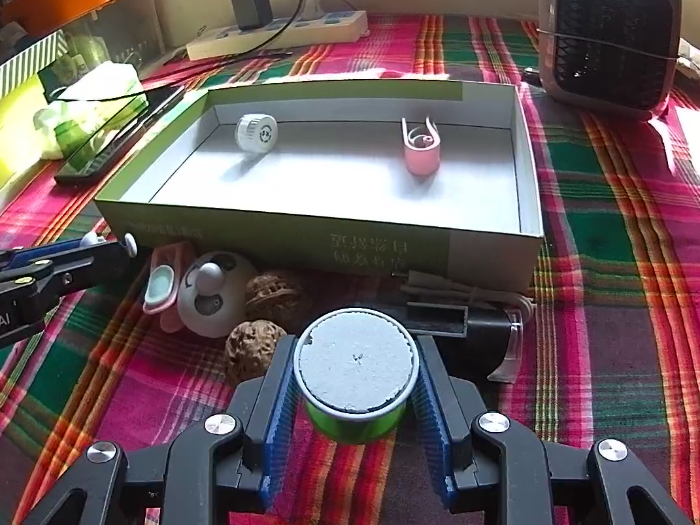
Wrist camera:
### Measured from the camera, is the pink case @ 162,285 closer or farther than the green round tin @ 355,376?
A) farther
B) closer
A

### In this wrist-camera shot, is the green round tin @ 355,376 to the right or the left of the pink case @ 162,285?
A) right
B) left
A

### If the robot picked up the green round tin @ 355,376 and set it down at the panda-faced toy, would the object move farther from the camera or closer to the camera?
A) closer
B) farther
B

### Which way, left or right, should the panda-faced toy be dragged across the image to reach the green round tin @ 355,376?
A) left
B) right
B

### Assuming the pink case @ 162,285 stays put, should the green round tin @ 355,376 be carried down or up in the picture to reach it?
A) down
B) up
B

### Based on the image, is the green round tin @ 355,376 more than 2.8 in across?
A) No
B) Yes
A

